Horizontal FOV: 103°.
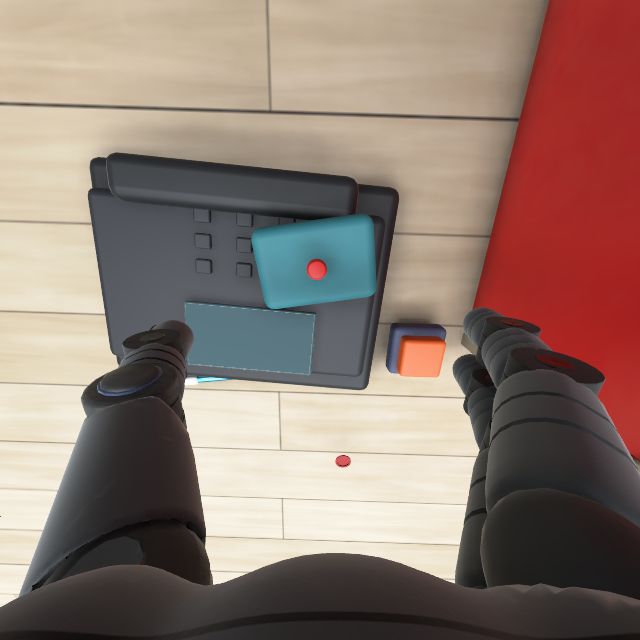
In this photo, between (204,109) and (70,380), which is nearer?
(204,109)

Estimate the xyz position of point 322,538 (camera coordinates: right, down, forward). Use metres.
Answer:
(0.006, 0.523, 0.602)

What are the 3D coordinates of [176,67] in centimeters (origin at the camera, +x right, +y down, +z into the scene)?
(-17.4, -30.6, 30.4)

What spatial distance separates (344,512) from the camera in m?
0.570

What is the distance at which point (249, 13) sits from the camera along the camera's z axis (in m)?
0.287

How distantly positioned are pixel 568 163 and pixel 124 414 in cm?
39.2

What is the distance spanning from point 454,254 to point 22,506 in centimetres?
104.7

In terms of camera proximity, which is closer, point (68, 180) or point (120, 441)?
point (120, 441)

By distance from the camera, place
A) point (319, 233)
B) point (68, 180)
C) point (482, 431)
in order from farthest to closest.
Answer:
point (68, 180) → point (319, 233) → point (482, 431)

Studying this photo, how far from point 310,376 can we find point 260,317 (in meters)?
0.128

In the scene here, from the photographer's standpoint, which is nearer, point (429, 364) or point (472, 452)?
point (429, 364)

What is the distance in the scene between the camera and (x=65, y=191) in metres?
0.352

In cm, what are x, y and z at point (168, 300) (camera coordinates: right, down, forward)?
(-19.7, -2.5, 32.7)

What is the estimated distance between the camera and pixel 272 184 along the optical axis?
0.271 m

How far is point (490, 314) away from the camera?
0.133m

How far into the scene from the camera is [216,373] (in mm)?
389

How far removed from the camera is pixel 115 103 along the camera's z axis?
1.041 ft

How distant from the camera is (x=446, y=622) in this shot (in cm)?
2.4

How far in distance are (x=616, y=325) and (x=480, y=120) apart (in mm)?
284

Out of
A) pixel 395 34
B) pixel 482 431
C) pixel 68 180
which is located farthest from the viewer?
pixel 68 180

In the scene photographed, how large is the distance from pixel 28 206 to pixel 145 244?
0.222 metres

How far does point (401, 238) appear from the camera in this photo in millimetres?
368

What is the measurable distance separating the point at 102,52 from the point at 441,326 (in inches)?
22.01
